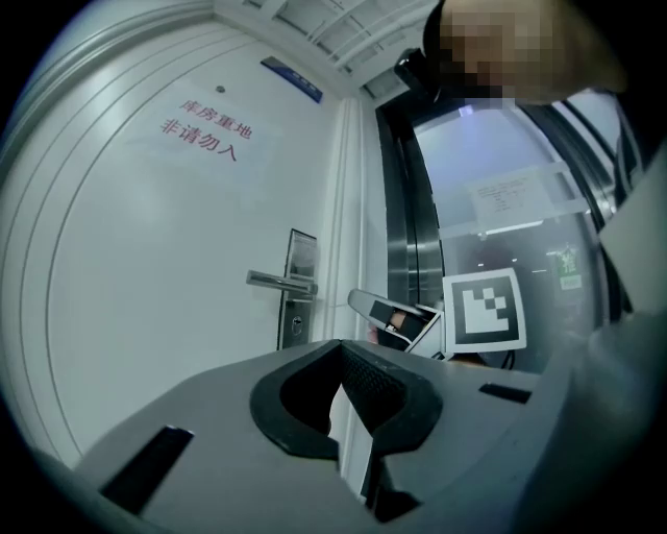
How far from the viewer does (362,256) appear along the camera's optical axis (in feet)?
1.441

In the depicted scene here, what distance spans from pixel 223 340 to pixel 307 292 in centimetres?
17.4

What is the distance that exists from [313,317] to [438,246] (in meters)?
0.575

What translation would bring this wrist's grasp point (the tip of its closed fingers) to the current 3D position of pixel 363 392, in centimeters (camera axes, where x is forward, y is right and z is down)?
(-3.1, 0.9, 2.3)

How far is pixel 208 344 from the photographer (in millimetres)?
203

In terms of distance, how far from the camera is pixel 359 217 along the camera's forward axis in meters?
0.460

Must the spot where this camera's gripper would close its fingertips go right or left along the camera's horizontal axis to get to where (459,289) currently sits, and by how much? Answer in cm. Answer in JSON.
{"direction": "right", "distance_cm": 9.5}

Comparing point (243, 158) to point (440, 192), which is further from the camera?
point (440, 192)

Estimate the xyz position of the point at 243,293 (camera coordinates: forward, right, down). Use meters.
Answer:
(0.259, -0.167, 0.050)

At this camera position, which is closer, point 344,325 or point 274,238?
point 274,238

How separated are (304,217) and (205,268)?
9.72 inches

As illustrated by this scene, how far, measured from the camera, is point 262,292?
0.285 meters

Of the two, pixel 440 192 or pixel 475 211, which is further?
pixel 440 192

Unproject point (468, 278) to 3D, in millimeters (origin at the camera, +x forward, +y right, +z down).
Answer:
(108, 111, 11)

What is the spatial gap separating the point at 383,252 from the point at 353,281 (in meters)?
0.249

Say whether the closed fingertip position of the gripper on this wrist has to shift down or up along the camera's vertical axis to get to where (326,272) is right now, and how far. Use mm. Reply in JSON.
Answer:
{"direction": "up", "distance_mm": 37}

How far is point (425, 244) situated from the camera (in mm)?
623

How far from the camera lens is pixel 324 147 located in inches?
18.28

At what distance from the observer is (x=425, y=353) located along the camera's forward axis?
0.117 m

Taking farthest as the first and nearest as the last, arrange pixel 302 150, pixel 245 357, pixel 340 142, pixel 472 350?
pixel 340 142, pixel 302 150, pixel 245 357, pixel 472 350

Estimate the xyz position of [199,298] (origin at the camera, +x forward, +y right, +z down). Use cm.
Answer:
(20.5, -22.0, 5.3)

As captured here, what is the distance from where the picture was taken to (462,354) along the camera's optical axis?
9.9 centimetres

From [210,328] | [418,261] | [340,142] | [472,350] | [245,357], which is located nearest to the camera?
[472,350]

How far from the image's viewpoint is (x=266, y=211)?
30.7cm

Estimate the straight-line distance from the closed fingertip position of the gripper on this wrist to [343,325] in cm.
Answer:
27.8

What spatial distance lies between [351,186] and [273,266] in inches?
13.93

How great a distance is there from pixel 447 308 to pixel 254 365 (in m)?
0.142
